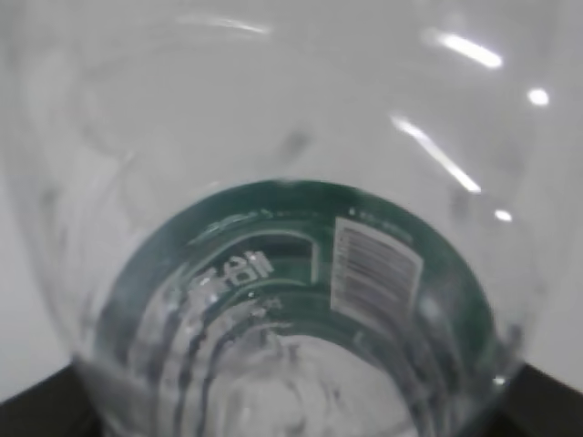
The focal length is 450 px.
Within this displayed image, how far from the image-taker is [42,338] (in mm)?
330

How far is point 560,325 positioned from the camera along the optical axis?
385mm

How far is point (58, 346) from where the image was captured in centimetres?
33.9

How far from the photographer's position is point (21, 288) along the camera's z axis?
0.336m

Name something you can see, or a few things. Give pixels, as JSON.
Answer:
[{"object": "bottle", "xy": [291, 300]}]

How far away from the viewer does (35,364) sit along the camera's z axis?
0.315m
